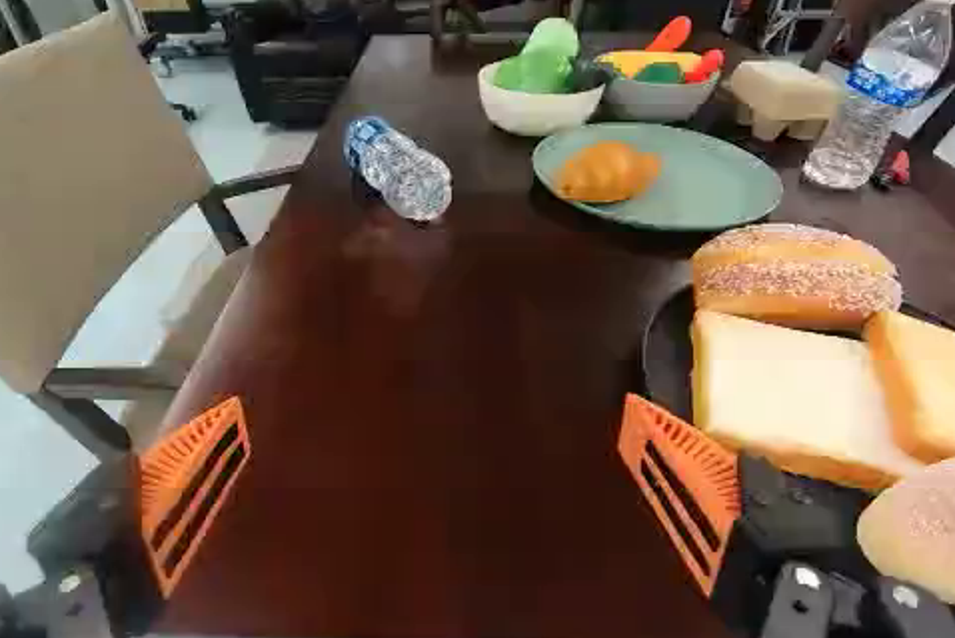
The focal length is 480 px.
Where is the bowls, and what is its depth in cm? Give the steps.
Pixel: (534, 111)
Edges: (480, 92), (587, 116)
Apparent size = √((587 − 480)² + (116 − 92)²) = 110 px
Physical size ≈ 13.8 cm
Distance from the camera = focal length × physical size / apparent size = 480 × 13.8 / 110 = 60.2 cm
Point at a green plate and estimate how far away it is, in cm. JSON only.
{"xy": [716, 185], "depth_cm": 51.2}
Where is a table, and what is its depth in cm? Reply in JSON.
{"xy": [444, 357], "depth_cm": 32.7}
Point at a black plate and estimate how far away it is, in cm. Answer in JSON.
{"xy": [666, 357], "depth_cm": 32.0}
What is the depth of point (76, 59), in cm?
54.6
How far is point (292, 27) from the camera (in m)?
2.479
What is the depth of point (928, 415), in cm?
24.1
